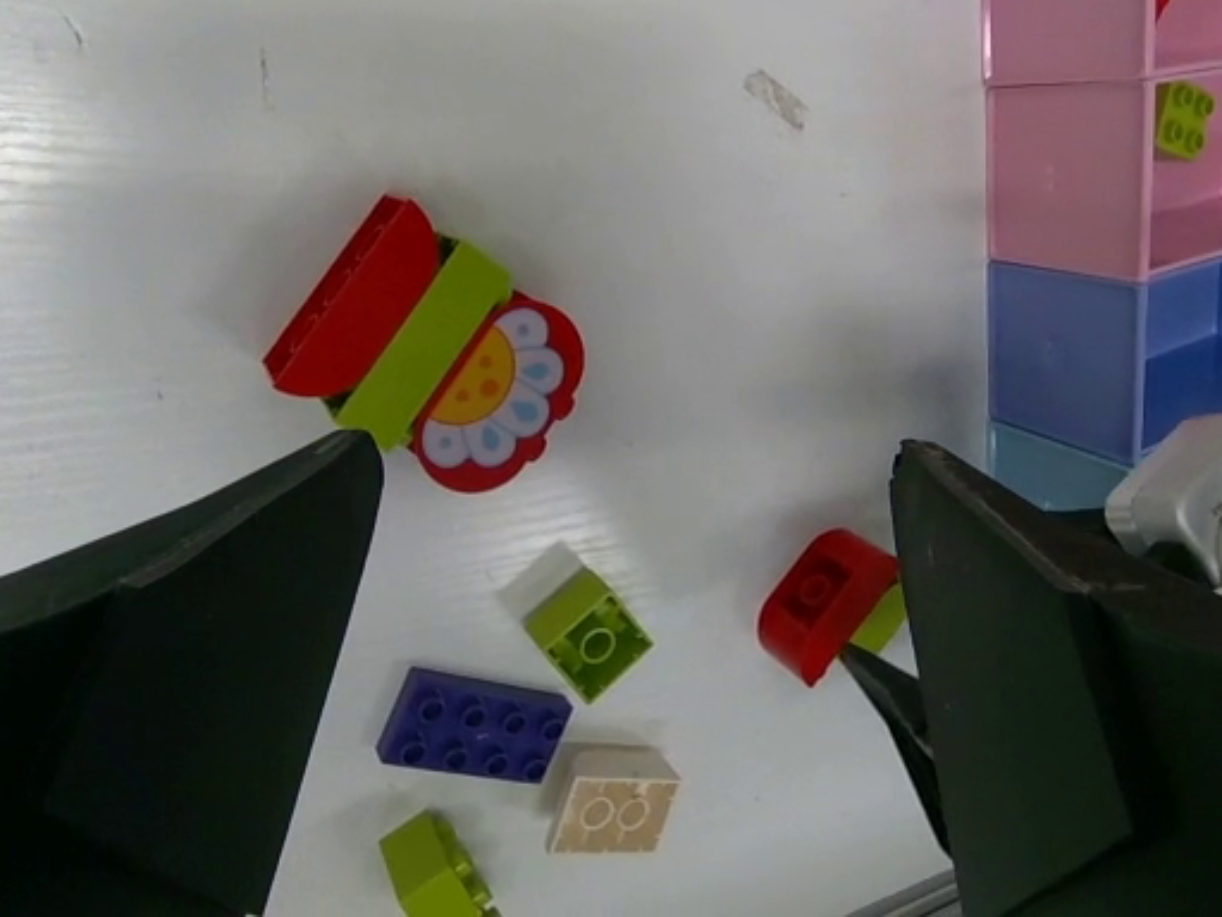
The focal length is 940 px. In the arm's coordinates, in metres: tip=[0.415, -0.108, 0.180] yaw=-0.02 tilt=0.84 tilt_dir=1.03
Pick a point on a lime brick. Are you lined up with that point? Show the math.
Lime brick: pixel (435, 863)
Spot straight below the gripper: (409, 336)
Error right in the image ≈ 0.005 m
Error up in the image ≈ -0.182 m
Image right, in the arm's axes = (cos(yaw), sin(yaw)) = (cos(-0.02), sin(-0.02)) = (1.000, -0.020)
Image up, in the arm's axes = (-sin(yaw), cos(yaw)) = (0.020, 1.000)
Move = error right · image right + error up · image up = 0.005 · (1.000, -0.020) + (-0.182) · (0.020, 1.000) = (0.001, -0.182) m
New position = tip + move = (0.415, -0.108) + (0.001, -0.182) = (0.416, -0.290) m
Distance to move = √(0.001² + (-0.182)²) = 0.182 m
Lined up (within 0.02 m)? 0.182 ≥ 0.02, so no
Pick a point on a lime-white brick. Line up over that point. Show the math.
Lime-white brick: pixel (578, 617)
Spot straight below the gripper: (409, 336)
Error right in the image ≈ 0.057 m
Error up in the image ≈ -0.104 m
Image right, in the arm's axes = (cos(yaw), sin(yaw)) = (cos(-0.02), sin(-0.02)) = (1.000, -0.020)
Image up, in the arm's axes = (-sin(yaw), cos(yaw)) = (0.020, 1.000)
Move = error right · image right + error up · image up = 0.057 · (1.000, -0.020) + (-0.104) · (0.020, 1.000) = (0.055, -0.105) m
New position = tip + move = (0.415, -0.108) + (0.055, -0.105) = (0.470, -0.213) m
Distance to move = √(0.055² + (-0.105)²) = 0.119 m
Already lined up (within 0.02 m)? 0.119 ≥ 0.02, so no
